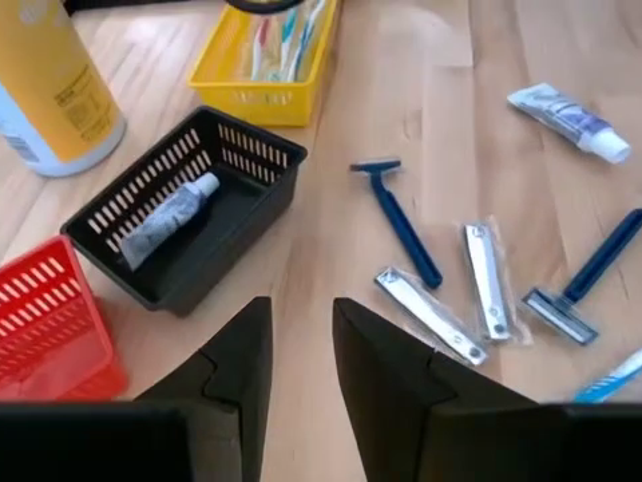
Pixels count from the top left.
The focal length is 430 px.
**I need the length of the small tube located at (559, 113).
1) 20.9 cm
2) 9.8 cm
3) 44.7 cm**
2) 9.8 cm

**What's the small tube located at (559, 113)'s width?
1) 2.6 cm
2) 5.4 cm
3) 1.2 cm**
1) 2.6 cm

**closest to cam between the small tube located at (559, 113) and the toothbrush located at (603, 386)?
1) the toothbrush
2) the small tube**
1) the toothbrush

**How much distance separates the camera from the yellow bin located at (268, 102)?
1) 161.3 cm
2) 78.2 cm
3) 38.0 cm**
3) 38.0 cm

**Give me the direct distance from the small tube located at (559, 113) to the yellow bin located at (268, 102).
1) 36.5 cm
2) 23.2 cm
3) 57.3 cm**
2) 23.2 cm

